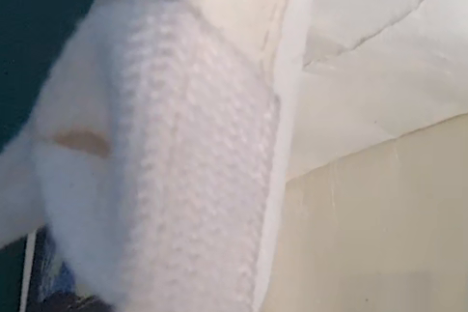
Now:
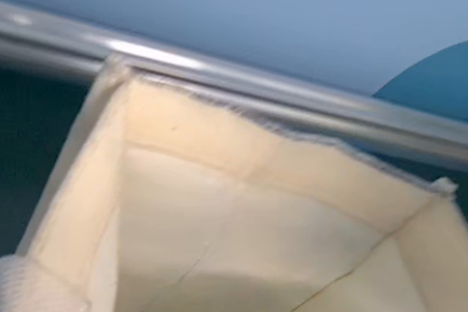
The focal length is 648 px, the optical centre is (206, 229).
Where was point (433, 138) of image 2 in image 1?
out of view
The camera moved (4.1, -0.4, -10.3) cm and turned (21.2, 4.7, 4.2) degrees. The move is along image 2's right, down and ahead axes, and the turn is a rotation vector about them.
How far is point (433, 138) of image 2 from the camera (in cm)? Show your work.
Match in image 1: out of view, so can't triangulate
Depth: about 66.7 cm
